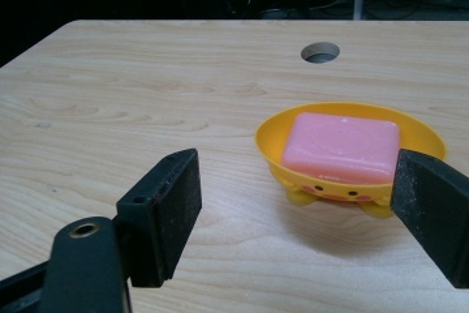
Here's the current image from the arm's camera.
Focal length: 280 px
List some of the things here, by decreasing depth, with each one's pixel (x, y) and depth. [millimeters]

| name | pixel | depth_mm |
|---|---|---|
| yellow soap dish | [271, 137] | 218 |
| pink soap bar | [332, 148] | 192 |

